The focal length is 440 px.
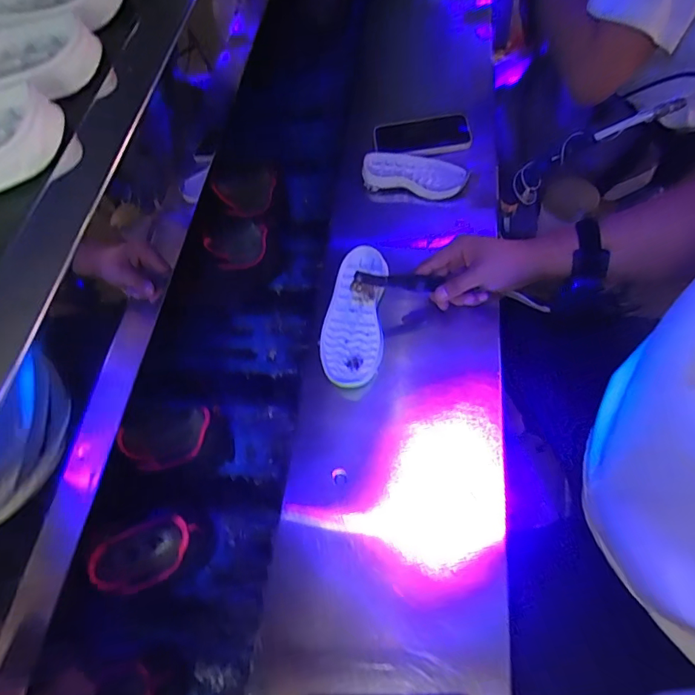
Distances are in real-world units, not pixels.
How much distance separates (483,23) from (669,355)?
2.661ft

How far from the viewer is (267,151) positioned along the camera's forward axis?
2.764ft

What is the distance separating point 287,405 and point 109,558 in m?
0.26

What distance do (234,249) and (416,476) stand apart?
52.9cm

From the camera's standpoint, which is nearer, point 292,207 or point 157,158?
point 292,207

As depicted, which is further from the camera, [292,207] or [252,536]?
[292,207]

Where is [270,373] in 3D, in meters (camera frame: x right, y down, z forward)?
(-0.110, 0.037, 0.632)

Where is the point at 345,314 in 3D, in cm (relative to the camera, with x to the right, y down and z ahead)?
(-0.3, -4.4, 59.9)

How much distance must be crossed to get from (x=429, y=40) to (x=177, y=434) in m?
1.02

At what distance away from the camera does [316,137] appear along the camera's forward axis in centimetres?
96.6

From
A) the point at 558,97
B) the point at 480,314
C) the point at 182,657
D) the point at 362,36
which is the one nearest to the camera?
the point at 182,657

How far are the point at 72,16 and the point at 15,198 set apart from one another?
0.15 metres

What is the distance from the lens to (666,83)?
0.69 metres

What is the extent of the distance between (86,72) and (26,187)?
3.96 inches

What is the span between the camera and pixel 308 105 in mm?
928

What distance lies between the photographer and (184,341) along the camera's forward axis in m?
0.65

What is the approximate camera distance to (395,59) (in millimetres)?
1011

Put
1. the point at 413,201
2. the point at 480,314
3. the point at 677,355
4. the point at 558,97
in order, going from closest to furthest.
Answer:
1. the point at 677,355
2. the point at 480,314
3. the point at 413,201
4. the point at 558,97

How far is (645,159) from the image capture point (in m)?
0.80

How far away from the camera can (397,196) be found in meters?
0.70

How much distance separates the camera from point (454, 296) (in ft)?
1.79

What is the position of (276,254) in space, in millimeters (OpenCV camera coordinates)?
(-112, -146, 698)

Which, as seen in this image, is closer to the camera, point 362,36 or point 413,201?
point 413,201
